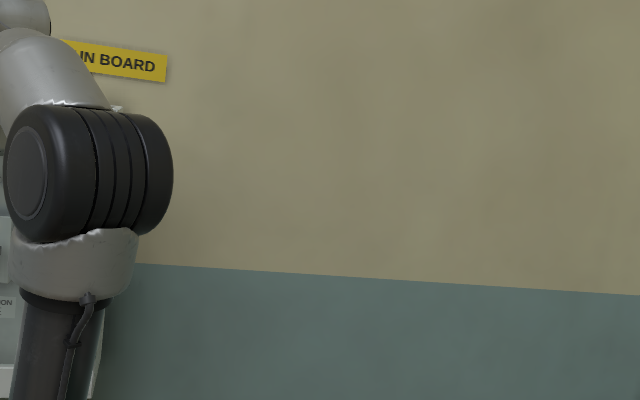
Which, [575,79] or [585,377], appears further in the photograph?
[585,377]

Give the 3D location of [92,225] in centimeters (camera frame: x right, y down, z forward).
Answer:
(-17.5, 2.0, 47.2)

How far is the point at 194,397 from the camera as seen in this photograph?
1.285 metres

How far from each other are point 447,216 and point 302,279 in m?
0.350

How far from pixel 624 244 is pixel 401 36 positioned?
2.489 ft

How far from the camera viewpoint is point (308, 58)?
1222 millimetres

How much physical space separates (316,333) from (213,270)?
0.876ft

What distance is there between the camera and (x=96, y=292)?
19.47 inches

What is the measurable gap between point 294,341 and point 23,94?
927mm

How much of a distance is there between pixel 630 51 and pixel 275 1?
0.824m

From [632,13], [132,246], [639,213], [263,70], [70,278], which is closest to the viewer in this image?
[70,278]

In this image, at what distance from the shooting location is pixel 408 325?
1381 millimetres

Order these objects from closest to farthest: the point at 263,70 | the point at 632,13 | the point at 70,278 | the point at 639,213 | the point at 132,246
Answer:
the point at 70,278
the point at 132,246
the point at 263,70
the point at 632,13
the point at 639,213

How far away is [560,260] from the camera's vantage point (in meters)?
1.452

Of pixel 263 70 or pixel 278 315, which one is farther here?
pixel 278 315

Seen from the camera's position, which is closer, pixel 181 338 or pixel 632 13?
pixel 181 338

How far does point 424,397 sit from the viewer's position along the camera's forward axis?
1.425 meters

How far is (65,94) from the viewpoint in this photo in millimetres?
499

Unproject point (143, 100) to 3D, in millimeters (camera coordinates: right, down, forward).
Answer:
(-333, -188, 1158)

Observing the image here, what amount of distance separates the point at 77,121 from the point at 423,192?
96.5 centimetres

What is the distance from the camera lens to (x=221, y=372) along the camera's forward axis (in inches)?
50.81

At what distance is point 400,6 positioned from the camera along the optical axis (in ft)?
4.101

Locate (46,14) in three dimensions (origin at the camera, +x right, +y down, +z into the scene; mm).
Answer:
(-341, -231, 765)
